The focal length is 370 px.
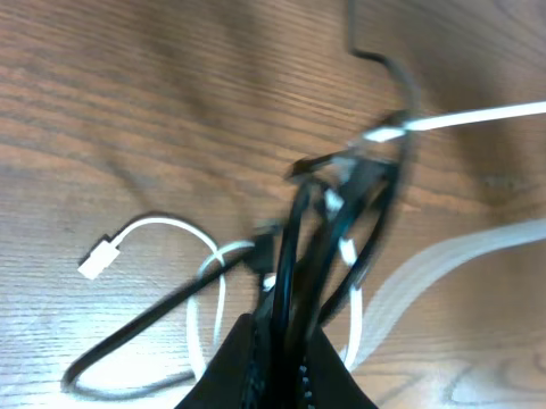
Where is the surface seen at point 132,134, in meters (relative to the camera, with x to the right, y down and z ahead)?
(-0.101, -0.051, 0.267)

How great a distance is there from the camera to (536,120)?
0.467m

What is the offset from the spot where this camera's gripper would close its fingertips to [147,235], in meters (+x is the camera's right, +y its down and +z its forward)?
(-0.093, -0.011, 0.180)

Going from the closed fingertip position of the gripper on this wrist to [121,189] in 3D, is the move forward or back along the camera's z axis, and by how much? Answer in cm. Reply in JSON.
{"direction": "forward", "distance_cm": 17.1}

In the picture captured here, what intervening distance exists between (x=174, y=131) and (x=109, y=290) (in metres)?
0.126

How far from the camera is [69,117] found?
0.250 metres

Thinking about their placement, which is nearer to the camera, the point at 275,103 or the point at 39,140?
the point at 39,140

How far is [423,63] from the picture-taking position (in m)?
0.382

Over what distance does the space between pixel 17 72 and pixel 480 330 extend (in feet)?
1.710

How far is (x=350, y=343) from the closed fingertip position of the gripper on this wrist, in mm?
294

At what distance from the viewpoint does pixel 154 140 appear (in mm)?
274

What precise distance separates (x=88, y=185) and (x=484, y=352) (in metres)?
0.474

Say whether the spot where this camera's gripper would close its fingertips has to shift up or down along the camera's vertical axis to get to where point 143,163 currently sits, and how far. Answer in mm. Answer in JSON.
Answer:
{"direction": "up", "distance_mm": 64}

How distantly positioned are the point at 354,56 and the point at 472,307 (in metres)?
0.320

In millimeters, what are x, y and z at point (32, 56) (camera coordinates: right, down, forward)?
(-156, -96, 239)

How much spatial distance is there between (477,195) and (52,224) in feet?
1.399

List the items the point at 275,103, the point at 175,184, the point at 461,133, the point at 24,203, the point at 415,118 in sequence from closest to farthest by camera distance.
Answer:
the point at 24,203 < the point at 175,184 < the point at 275,103 < the point at 415,118 < the point at 461,133

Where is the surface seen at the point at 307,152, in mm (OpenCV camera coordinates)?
(31, -46, 329)

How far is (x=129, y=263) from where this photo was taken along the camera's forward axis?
27.1 centimetres

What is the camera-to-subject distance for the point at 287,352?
0.254 ft

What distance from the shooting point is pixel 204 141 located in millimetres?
290

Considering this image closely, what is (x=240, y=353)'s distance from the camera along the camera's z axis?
7.2cm

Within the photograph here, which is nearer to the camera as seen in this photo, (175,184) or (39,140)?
(39,140)

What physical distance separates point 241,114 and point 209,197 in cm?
7.2

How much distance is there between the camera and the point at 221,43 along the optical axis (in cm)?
29.1

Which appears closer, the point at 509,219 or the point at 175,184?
the point at 175,184

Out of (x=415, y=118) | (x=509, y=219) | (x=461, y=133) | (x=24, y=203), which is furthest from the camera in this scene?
(x=509, y=219)
